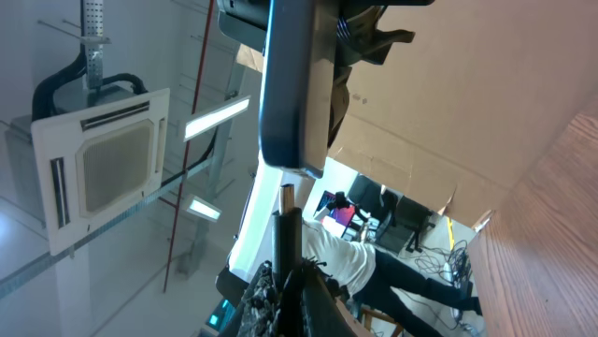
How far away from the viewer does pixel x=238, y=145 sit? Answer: It's roughly 385 cm from the lens.
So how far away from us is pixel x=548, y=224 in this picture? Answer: I'd estimate 60 cm.
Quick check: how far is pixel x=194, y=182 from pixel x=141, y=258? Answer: They're about 109 cm apart.
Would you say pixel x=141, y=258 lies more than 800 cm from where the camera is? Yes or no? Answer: no
